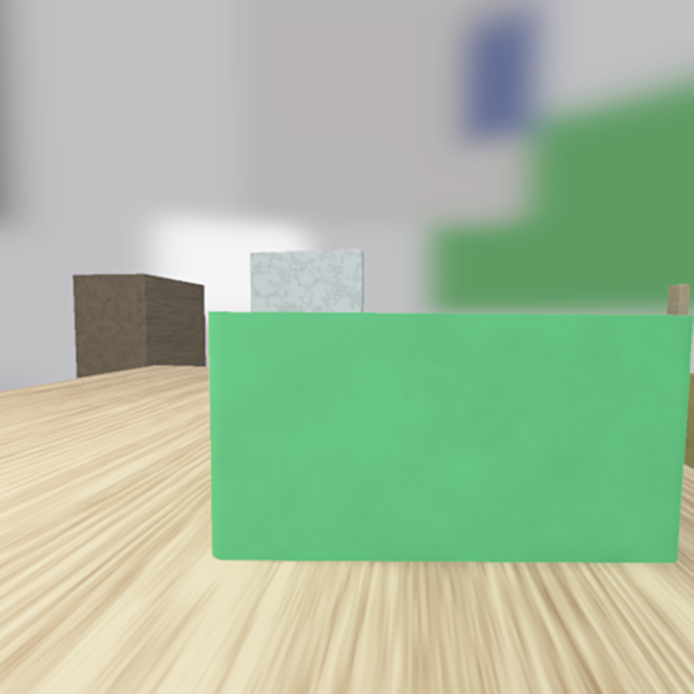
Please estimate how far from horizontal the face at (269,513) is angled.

90°

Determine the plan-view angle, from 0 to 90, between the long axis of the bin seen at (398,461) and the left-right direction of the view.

0°

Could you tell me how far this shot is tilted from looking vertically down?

86°

